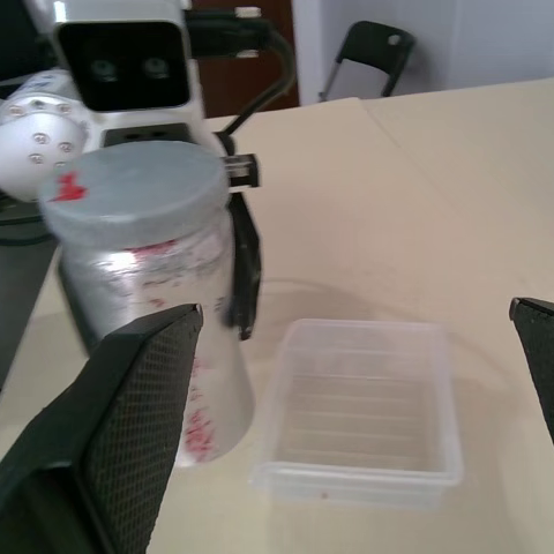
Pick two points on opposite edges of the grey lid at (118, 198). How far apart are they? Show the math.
Physical size ≈ 5.0 cm
Edges: (44, 216), (225, 173)
Apparent size = sqrt((225 - 44)^2 + (216 - 173)^2) = 186 px
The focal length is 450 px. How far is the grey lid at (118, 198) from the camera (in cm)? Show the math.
Depth = focal length * physical size / apparent size = 450 * 5.0 / 186 = 12.1 cm
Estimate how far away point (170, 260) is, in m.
0.128
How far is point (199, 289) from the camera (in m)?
0.140
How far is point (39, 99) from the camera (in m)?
0.237
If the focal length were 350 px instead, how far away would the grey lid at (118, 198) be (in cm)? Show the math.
Depth = focal length * physical size / apparent size = 350 * 5.0 / 186 = 9.4 cm
